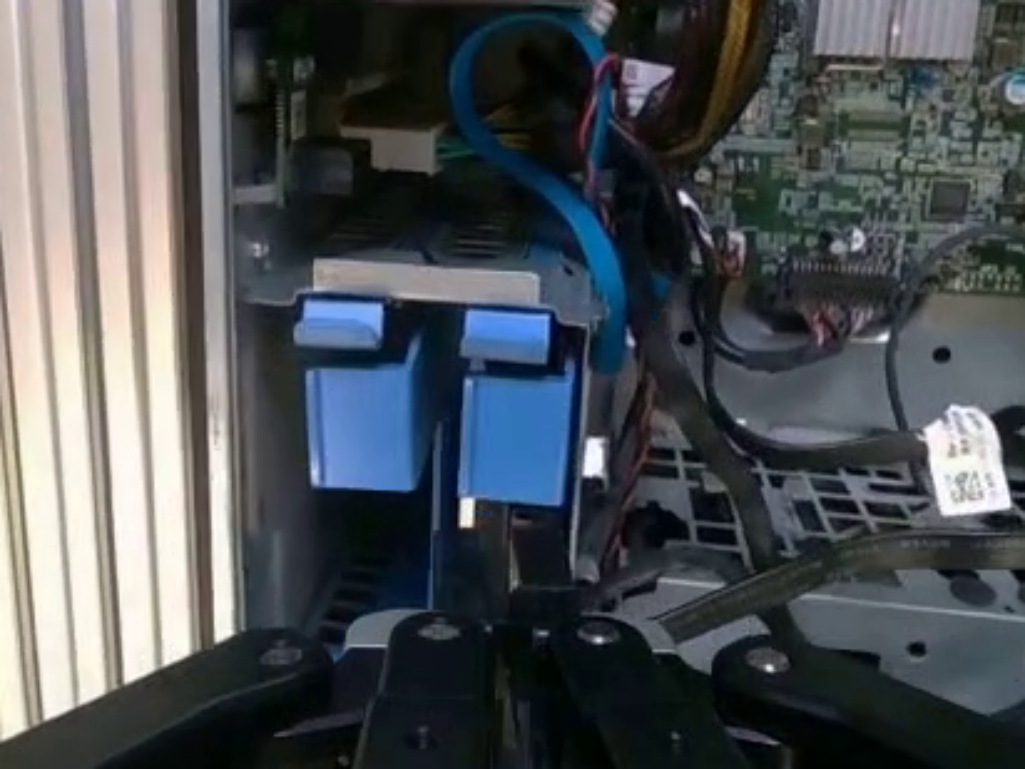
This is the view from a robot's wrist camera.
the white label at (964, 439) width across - 0.6 inches.
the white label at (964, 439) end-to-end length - 0.9 inches.
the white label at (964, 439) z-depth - 7.8 inches.
